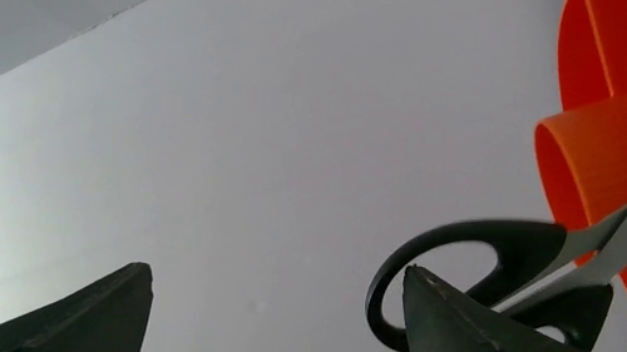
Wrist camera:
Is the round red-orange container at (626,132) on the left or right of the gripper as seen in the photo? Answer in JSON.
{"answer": "right"}
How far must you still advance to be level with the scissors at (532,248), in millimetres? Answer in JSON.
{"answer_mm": 14}
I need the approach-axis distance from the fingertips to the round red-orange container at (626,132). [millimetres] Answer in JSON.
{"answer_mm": 37}
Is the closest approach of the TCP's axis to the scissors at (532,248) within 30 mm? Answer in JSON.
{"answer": false}
